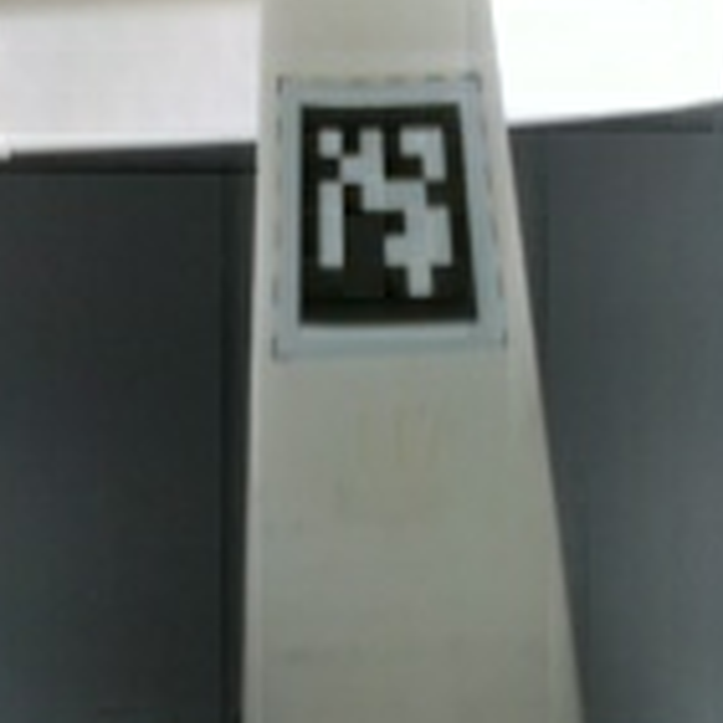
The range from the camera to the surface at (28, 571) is 29.3 centimeters.
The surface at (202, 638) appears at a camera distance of 31.1 centimeters.
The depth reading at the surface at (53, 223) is 23.8 centimeters.
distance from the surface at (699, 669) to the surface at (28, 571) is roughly 26.2 centimeters
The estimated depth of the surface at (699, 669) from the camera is 33.0 centimeters.
